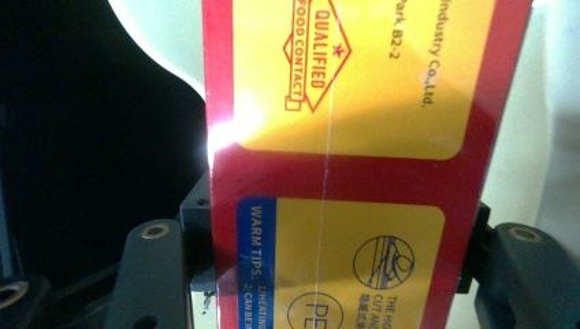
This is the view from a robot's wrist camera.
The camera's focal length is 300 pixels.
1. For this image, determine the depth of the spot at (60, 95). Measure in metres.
0.700 metres
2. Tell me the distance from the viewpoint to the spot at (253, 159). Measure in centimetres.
6.4 centimetres
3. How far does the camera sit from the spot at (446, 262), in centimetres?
7.1 centimetres
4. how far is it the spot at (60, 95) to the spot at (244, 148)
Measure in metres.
0.845 metres
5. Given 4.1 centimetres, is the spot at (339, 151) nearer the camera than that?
No
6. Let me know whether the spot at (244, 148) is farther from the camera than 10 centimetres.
No
